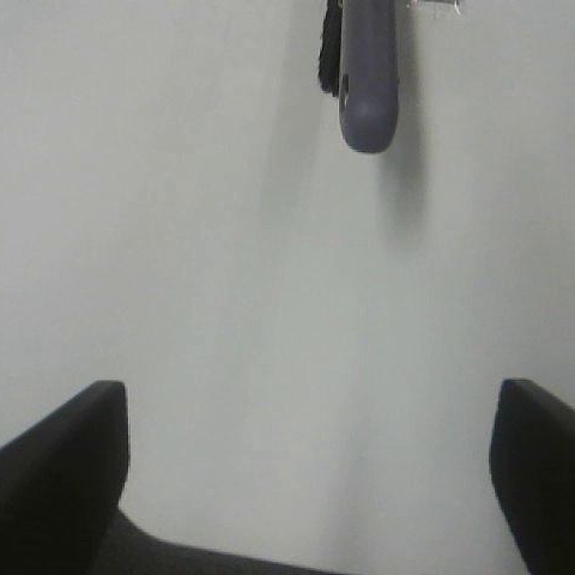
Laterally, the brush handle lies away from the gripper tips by 3 cm to the right.
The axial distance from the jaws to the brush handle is 18 cm.
